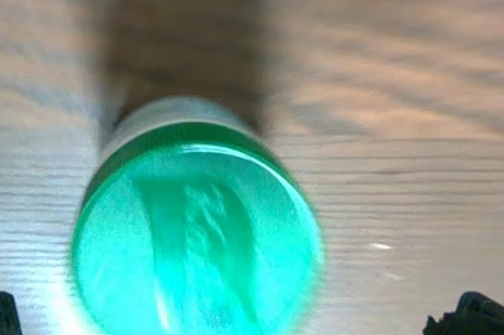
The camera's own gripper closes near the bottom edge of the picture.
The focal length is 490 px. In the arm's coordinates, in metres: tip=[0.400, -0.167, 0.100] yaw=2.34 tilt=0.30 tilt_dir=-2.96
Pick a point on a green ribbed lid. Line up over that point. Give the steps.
Green ribbed lid: pixel (199, 247)
Where the gripper would land: (207, 257)
Error right in the image ≈ -0.003 m
Error up in the image ≈ 0.003 m
Image right, in the arm's axes = (cos(yaw), sin(yaw)) = (cos(2.34), sin(2.34)) = (-0.696, 0.718)
Image up, in the arm's axes = (-sin(yaw), cos(yaw)) = (-0.718, -0.696)
Move = error right × image right + error up × image up = -0.003 × (-0.696, 0.718) + 0.003 × (-0.718, -0.696) = (0.000, -0.004) m
New position = tip + move = (0.400, -0.167) + (0.000, -0.004) = (0.400, -0.171) m
Distance to move = √(0.000² + (-0.004)²) = 0.004 m
Lined up already (within 0.02 m)? 0.004 < 0.02, so yes
